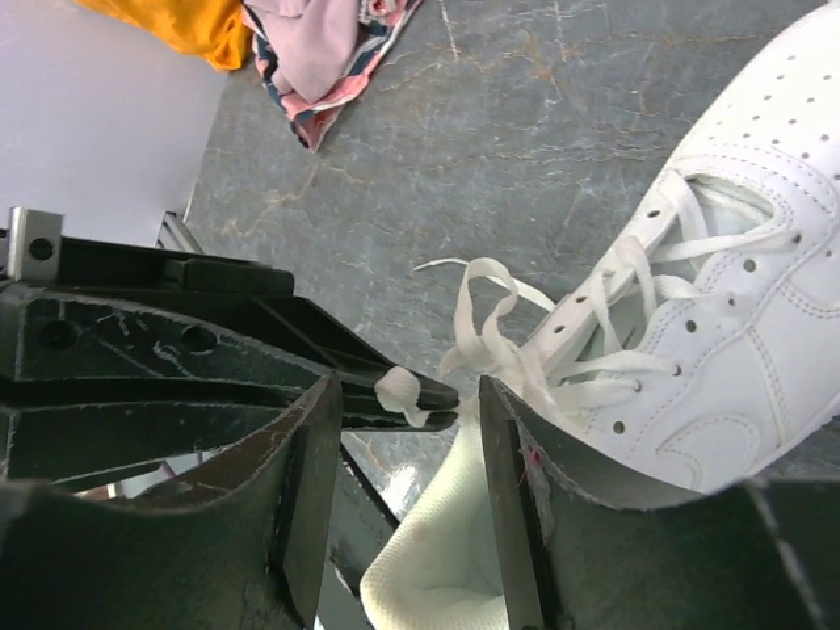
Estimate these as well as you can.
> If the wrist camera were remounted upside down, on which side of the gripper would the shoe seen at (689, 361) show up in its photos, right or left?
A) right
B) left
B
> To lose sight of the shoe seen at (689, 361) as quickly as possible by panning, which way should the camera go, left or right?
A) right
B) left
B
